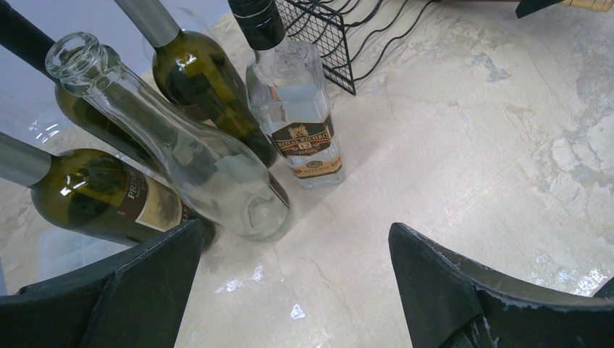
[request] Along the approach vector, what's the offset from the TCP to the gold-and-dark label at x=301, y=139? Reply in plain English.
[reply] Ignoring sideways offset, the gold-and-dark label at x=301, y=139 is ahead of the fingertips along the gripper's pointing direction by 14.8 cm.
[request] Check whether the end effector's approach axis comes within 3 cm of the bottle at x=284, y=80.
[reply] yep
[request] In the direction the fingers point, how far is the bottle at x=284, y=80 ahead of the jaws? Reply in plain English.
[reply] Projected onto the approach axis, the distance from the fingertips to the bottle at x=284, y=80 comes to 13.9 cm.
